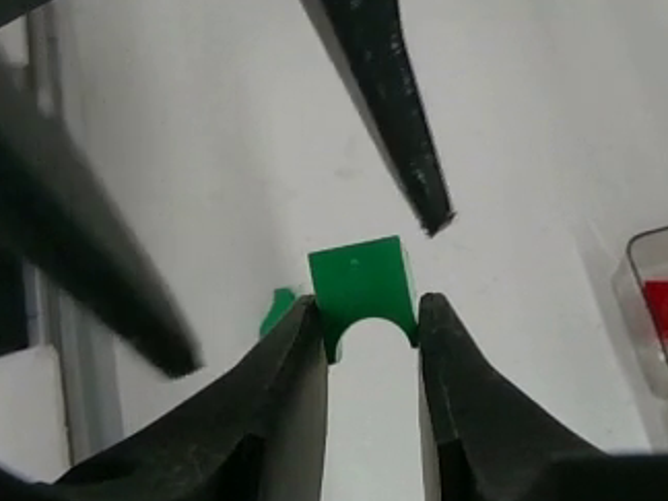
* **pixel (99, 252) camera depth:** 13 centimetres
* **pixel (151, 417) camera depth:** 48 centimetres
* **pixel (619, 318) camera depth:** 45 centimetres
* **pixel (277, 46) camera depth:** 55 centimetres
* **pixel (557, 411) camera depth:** 44 centimetres
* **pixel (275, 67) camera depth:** 54 centimetres
